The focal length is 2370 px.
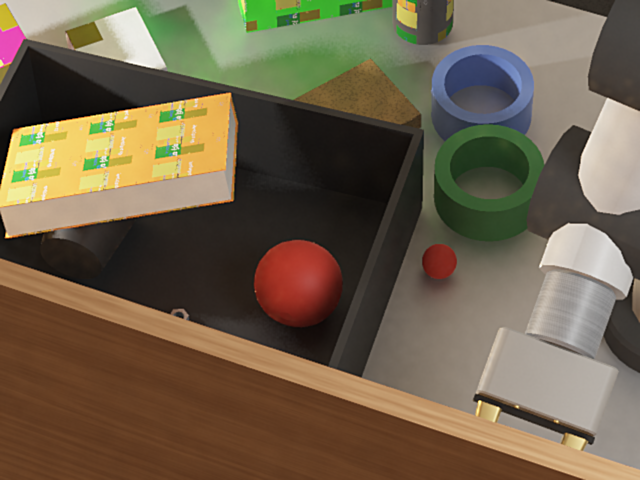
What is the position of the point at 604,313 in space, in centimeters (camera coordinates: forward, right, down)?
(191.1, 22.9, 5.9)

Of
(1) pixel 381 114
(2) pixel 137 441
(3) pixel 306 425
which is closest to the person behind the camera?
(3) pixel 306 425

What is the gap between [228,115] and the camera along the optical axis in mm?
2177

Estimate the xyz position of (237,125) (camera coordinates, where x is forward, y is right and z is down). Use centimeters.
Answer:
(222.6, -7.7, -10.7)

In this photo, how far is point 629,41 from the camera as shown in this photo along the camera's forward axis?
1756 millimetres

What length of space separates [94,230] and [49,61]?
0.190 m

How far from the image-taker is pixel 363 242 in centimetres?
227.5

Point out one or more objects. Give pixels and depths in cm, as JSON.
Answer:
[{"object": "book", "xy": [120, 165], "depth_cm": 213.6}]

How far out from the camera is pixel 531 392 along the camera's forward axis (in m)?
1.896

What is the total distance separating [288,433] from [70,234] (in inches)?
22.56

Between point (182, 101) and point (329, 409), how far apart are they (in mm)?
650

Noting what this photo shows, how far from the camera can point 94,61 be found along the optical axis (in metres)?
2.264

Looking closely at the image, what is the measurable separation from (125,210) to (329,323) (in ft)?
0.768

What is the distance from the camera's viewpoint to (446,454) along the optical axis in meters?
1.617

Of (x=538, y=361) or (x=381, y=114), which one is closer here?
(x=538, y=361)

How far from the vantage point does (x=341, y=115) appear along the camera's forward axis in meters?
2.217

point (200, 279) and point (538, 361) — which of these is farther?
point (200, 279)

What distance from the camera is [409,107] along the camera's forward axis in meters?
2.347
